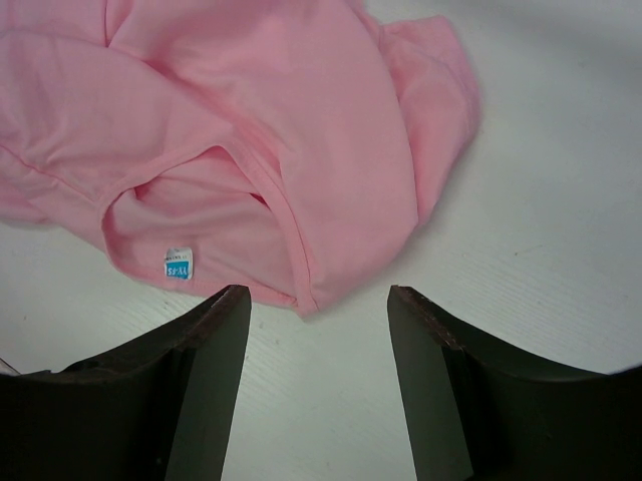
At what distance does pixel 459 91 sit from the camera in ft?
0.875

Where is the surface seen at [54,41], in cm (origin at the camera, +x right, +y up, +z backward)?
(-19.7, 14.8, -29.3)

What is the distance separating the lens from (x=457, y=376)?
0.246 feet

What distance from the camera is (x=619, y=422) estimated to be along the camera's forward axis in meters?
0.039

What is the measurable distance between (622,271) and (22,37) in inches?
18.12

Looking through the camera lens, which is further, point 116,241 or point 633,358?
point 116,241

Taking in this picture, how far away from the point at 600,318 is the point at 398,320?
8.36 inches

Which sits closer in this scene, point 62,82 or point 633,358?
point 633,358

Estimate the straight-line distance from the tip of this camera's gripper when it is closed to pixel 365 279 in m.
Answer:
0.122

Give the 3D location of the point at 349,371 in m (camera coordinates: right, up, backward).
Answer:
(0.023, -0.097, -0.288)

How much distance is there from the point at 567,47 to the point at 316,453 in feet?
1.129

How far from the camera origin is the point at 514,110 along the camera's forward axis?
0.281 metres

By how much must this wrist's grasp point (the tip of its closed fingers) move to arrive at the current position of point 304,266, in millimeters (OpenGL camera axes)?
(-9, 2, -125)

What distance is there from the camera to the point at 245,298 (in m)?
0.150

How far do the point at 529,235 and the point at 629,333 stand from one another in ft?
0.295

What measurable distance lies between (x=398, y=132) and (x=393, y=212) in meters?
0.055

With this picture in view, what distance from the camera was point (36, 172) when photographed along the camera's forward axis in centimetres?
30.2

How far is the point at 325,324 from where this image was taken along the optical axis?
29.3cm

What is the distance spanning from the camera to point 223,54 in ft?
0.971

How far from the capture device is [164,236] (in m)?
0.310

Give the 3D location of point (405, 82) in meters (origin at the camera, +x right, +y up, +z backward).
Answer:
(0.062, 0.110, -0.277)

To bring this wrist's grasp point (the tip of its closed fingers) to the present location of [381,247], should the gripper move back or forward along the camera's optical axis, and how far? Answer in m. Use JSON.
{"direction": "forward", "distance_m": 0.108}

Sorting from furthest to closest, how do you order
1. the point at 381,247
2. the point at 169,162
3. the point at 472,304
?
the point at 169,162 → the point at 472,304 → the point at 381,247

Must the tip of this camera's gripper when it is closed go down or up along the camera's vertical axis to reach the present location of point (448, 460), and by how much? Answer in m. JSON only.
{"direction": "down", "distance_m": 0.025}

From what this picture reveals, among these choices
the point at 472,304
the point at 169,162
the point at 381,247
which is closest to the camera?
the point at 381,247

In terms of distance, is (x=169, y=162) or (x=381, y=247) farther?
(x=169, y=162)

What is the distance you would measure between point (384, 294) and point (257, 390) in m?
0.121
